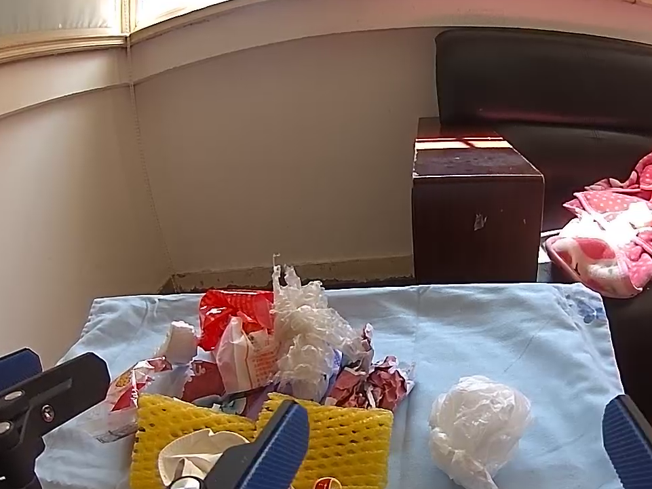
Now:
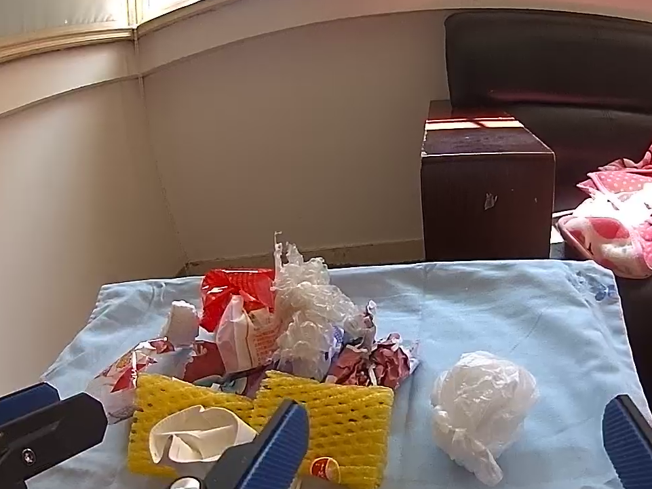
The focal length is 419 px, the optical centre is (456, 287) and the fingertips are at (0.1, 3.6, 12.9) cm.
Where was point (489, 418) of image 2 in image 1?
[487, 439]
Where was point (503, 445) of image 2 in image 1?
[500, 464]
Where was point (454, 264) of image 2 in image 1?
[447, 287]
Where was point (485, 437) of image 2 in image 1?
[483, 457]
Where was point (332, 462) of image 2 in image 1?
[334, 482]
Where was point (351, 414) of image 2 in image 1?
[352, 435]
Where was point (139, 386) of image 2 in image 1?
[141, 406]
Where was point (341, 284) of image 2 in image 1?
[338, 306]
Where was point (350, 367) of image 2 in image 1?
[349, 389]
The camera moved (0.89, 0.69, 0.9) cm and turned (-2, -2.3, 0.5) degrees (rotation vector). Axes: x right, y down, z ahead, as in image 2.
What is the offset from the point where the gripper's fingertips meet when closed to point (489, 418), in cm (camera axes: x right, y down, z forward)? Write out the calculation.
In image 1: (487, 439)
Lens distortion: small
Without the rotation = (487, 439) rotated by (2, 2.3, -0.5) degrees = (505, 423)
Disparity in x = 505 - 489 = 16 px
Pixels from centre = 505 - 456 = 49 px
Depth = (focal length * move right - pixels from centre * move ahead) / disparity = (419 * 0.89 - 49 * 0.9) / 16 = (372.91 - 44.1) / 16 = 328.81 / 16 = 20.6 cm
Right of the camera ~ 1.7 cm
Down from the camera ~ 6.7 cm
Offset = (right, down, depth) - fingertips = (1.7, 6.7, 20.6) - (0.1, 3.6, 12.9) = (1.6, 3.1, 7.7) cm
Between the fingers? no
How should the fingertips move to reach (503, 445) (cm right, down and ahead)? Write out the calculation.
In image 1: (500, 464)
Lens distortion: small
Without the rotation = (500, 464) rotated by (2, 2.3, -0.5) degrees = (518, 447)
Disparity in x = 518 - 503 = 15 px
Pixels from centre = 518 - 456 = 62 px
Depth = (focal length * move right - pixels from centre * move ahead) / disparity = (419 * 0.89 - 62 * 0.9) / 15 = (372.91 - 55.8) / 15 = 317.11 / 15 = 21.1 cm
Right of the camera ~ 2.5 cm
Down from the camera ~ 8.4 cm
Offset = (right, down, depth) - fingertips = (2.5, 8.4, 21.1) - (0.1, 3.6, 12.9) = (2.4, 4.8, 8.2) cm
Between the fingers? no
